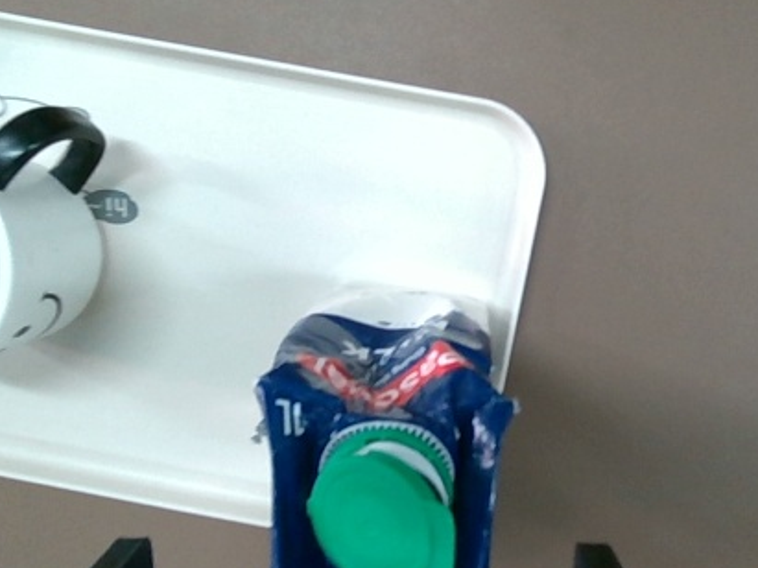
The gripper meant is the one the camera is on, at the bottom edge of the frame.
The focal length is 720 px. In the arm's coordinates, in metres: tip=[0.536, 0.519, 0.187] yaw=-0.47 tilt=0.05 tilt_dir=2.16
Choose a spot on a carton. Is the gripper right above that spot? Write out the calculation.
Carton: at (386, 504)
Going straight down, the gripper lands at: (370, 561)
Gap right in the picture ≈ 0.004 m
Gap up in the picture ≈ 0.016 m
Picture right, in the arm's axes = (cos(yaw), sin(yaw)) = (cos(-0.47), sin(-0.47)) = (0.892, -0.453)
Picture up, in the arm's axes = (-sin(yaw), cos(yaw)) = (0.453, 0.892)
Move = gap right × picture right + gap up × picture up = 0.004 × (0.892, -0.453) + 0.016 × (0.453, 0.892) = (0.011, 0.012) m
Target = tip + move = (0.536, 0.519) + (0.011, 0.012) = (0.547, 0.531) m
Length of the move = √(0.011² + 0.012²) = 0.016 m
Lined up (within 0.02 m)? 0.016 < 0.02, so yes
